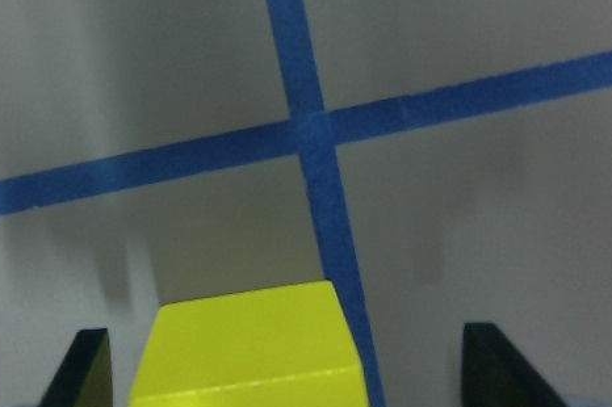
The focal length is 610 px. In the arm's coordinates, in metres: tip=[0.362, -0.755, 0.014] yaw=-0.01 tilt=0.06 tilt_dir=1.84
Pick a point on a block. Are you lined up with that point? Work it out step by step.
Block: at (256, 364)
Where the gripper would land: (283, 342)
Gap right in the picture ≈ -0.007 m
Gap up in the picture ≈ 0.007 m, ignoring height (the point only appears below the landing spot because of the viewpoint)
Picture right, in the arm's axes = (cos(yaw), sin(yaw)) = (cos(-0.01), sin(-0.01)) = (1.000, -0.010)
Picture up, in the arm's axes = (-sin(yaw), cos(yaw)) = (0.010, 1.000)
Move = gap right × picture right + gap up × picture up = -0.007 × (1.000, -0.010) + 0.007 × (0.010, 1.000) = (-0.007, 0.007) m
Target = tip + move = (0.362, -0.755) + (-0.007, 0.007) = (0.355, -0.748) m
Length of the move = √((-0.007)² + 0.007²) = 0.010 m
Lined up (within 0.02 m)? 0.010 < 0.02, so yes
